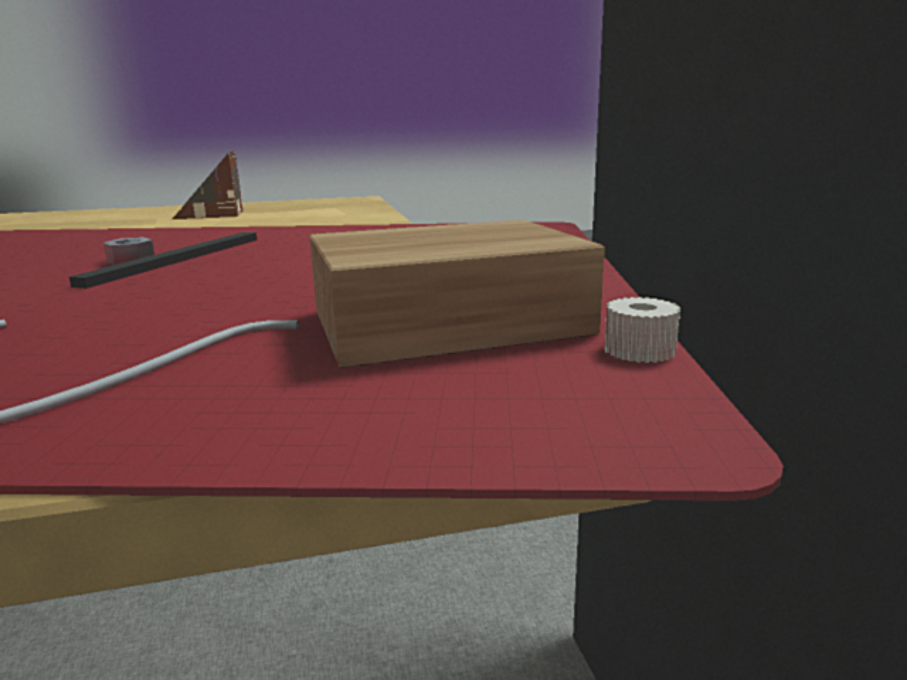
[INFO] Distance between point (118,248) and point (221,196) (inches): 9.6
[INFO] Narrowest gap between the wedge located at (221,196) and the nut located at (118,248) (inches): 8.5
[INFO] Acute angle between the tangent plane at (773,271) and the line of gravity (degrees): 0
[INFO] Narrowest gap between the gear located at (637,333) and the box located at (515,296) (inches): 0.3
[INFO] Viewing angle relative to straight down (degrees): 71
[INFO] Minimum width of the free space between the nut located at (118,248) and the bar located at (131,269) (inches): 0.4
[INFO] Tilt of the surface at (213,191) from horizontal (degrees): 90
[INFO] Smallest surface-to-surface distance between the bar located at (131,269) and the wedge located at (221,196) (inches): 6.5
